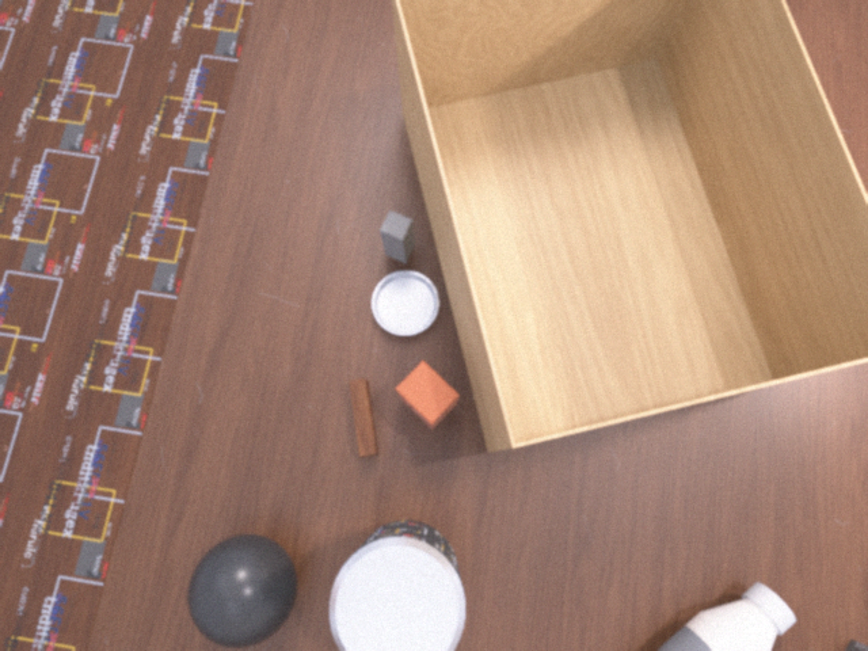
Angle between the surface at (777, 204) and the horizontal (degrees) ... 90°
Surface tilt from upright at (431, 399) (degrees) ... 90°
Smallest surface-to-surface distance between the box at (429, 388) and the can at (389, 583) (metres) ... 0.066 m
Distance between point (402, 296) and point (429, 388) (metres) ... 0.105 m
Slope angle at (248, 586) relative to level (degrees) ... 24°
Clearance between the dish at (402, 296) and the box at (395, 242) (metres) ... 0.009 m
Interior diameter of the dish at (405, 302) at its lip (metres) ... 0.048 m
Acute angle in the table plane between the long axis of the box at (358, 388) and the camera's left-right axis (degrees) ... 81°
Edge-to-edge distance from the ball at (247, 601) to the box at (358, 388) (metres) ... 0.077 m
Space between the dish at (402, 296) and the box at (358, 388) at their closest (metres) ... 0.040 m
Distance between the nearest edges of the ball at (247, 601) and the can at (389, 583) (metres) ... 0.034 m
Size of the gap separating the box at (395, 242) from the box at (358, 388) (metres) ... 0.098 m
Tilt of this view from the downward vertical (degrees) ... 13°
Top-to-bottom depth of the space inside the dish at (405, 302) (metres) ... 0.007 m
